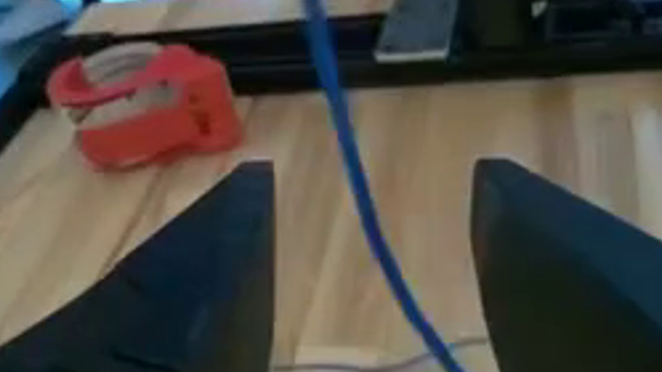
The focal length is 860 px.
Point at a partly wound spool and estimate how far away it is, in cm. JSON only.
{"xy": [142, 94], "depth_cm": 55.8}
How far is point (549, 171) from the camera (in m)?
0.479
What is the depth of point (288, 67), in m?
0.618
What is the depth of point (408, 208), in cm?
48.0
